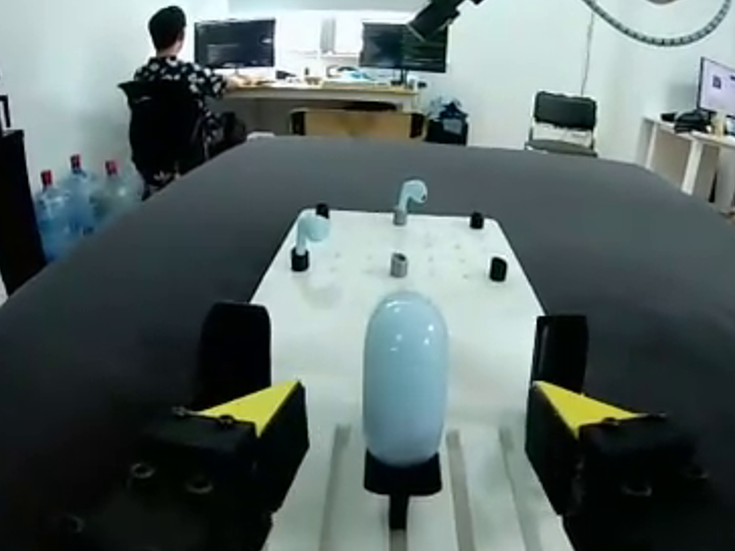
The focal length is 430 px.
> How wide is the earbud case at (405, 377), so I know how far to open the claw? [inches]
approximately 0.9 inches
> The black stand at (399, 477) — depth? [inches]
approximately 3.9 inches
